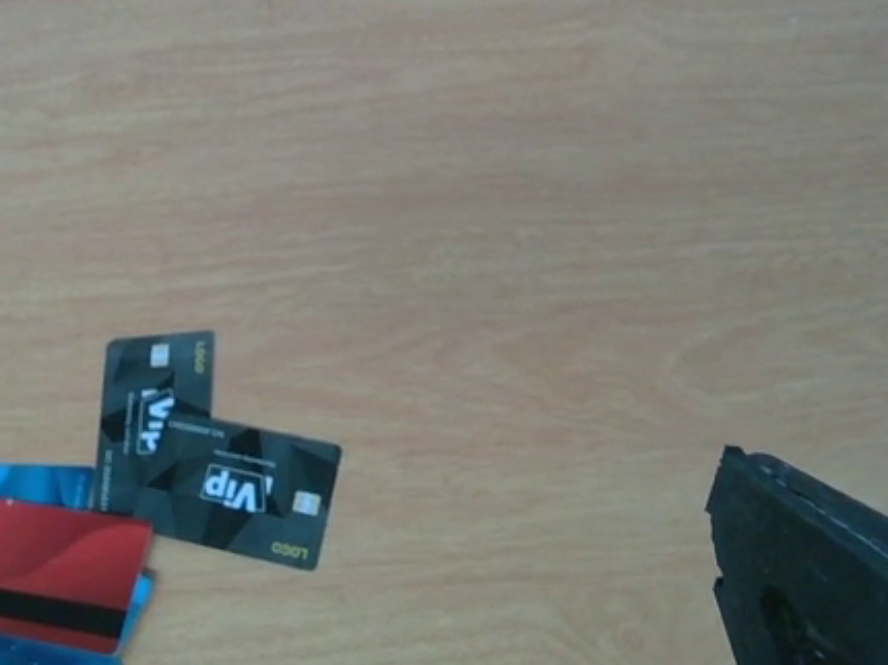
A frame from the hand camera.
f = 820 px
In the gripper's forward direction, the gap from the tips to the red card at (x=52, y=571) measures 17.6 centimeters.
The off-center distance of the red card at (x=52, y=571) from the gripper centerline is 12.2 centimeters to the left.
